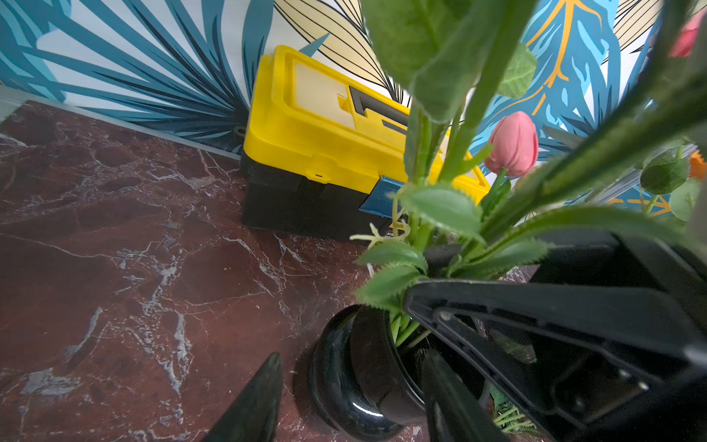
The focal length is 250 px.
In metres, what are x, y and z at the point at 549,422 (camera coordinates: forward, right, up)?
(0.095, 0.076, -0.073)

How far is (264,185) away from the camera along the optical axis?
0.267m

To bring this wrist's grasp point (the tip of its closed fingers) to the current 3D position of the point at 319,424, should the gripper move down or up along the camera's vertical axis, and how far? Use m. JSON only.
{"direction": "down", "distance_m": 0.151}

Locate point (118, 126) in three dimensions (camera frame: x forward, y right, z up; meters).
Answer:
(0.341, -0.323, 0.122)

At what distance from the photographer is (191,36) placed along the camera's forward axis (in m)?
0.312

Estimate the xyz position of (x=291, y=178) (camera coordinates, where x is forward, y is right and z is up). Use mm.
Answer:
(266, -67, 42)

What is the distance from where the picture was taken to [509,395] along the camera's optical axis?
100 mm

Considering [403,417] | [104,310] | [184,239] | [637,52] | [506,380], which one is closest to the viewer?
[506,380]

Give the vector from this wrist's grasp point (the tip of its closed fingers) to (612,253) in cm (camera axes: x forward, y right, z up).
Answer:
(0.5, 10.5, 3.8)

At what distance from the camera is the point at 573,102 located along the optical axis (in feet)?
1.573

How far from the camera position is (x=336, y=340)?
213mm

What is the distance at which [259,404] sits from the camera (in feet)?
0.232

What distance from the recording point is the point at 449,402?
0.069m

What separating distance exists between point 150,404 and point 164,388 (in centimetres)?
1.3

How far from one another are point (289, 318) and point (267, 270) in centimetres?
6.5

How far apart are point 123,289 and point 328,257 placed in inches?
9.36

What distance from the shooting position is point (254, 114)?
243 mm

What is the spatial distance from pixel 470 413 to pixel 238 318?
0.901 ft

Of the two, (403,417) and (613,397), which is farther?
(403,417)

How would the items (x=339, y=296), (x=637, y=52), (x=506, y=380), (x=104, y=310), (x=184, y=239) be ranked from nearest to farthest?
(x=506, y=380) < (x=104, y=310) < (x=184, y=239) < (x=339, y=296) < (x=637, y=52)

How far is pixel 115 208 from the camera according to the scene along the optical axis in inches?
11.14

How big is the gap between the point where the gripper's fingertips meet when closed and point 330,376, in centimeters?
12.5

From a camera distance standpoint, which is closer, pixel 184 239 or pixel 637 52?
pixel 184 239

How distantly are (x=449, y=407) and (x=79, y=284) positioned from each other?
32.8 cm

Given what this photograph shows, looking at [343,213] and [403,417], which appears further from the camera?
[343,213]

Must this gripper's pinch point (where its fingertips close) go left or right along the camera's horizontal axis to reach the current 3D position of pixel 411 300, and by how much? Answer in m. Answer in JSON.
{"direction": "right", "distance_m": 0.024}

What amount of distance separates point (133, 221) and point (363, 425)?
313 mm
